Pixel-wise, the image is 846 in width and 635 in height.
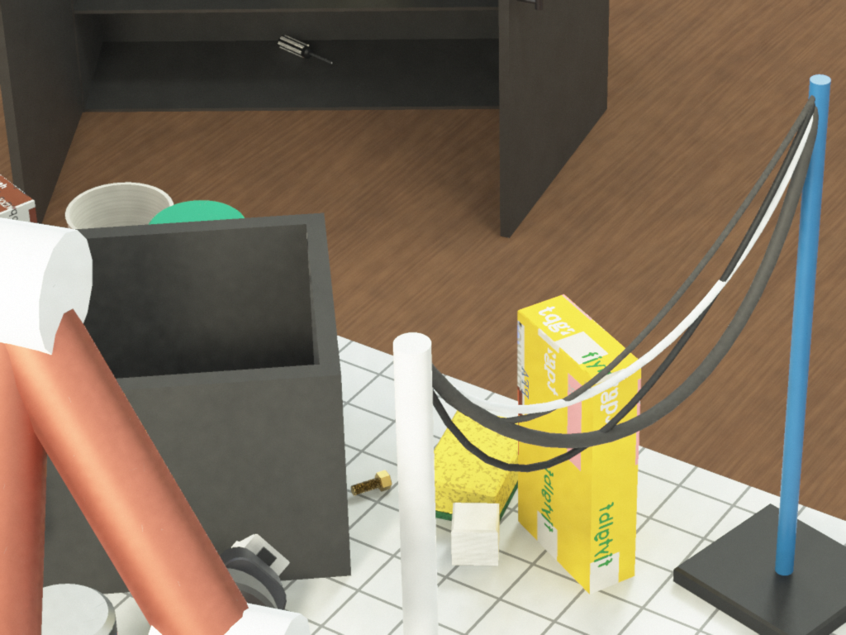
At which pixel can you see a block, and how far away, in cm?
(475,534), 175.9 cm

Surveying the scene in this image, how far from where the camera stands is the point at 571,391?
1.679 m

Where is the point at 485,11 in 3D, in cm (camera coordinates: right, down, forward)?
(9.5, -46.5, 391.1)

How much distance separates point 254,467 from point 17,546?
49.6 centimetres

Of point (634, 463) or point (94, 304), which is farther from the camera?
point (94, 304)

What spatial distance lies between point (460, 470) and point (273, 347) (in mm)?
176

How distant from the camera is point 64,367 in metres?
1.191

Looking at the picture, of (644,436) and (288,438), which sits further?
(644,436)

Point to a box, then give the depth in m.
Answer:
(600, 478), 1.695 m

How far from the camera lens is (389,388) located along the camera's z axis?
195.1cm

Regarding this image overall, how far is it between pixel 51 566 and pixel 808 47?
238.6cm

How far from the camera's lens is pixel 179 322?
186.5cm

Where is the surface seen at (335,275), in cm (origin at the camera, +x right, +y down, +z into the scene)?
(-11.7, -5.5, 341.1)

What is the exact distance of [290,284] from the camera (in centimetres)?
185.5

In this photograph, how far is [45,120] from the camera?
3534mm

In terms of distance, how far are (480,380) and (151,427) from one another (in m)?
1.543

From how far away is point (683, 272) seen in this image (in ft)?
11.152

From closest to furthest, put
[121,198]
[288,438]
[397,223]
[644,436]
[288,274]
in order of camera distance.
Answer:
[288,438]
[288,274]
[121,198]
[644,436]
[397,223]

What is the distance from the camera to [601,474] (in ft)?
5.556
